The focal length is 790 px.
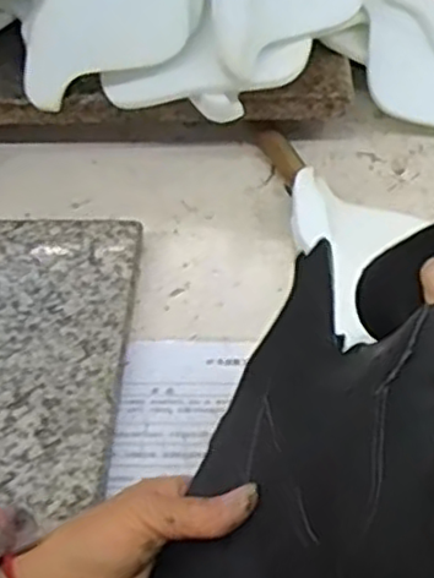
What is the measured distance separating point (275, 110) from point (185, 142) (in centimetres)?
8.9

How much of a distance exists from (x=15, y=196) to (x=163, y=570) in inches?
15.25

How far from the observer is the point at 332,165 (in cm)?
66.6

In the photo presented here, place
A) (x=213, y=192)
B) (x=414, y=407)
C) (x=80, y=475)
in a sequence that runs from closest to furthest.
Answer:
1. (x=414, y=407)
2. (x=80, y=475)
3. (x=213, y=192)

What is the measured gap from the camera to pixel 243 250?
2.038 feet

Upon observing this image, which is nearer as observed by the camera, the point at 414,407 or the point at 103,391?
the point at 414,407

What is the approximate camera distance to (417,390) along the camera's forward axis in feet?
0.83

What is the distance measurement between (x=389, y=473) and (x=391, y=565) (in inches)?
1.33

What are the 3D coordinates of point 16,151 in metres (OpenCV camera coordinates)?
(-0.170, -0.119, 0.693)

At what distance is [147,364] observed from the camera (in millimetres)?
566

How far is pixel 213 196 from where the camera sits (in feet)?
2.13

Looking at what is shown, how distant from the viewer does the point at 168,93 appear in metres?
0.62

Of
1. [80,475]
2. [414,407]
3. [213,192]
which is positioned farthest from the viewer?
[213,192]

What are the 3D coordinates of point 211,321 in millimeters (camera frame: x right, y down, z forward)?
(-3, 23, 587)

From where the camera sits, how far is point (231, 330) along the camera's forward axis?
0.58m

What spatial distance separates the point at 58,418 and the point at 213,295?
0.482ft

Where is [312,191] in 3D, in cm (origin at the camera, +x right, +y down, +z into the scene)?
(7.5, -7.7, 61.4)

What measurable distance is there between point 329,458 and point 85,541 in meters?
0.12

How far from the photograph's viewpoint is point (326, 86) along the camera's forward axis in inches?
25.34

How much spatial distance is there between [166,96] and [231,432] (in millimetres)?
316

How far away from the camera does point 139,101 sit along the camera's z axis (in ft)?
2.06
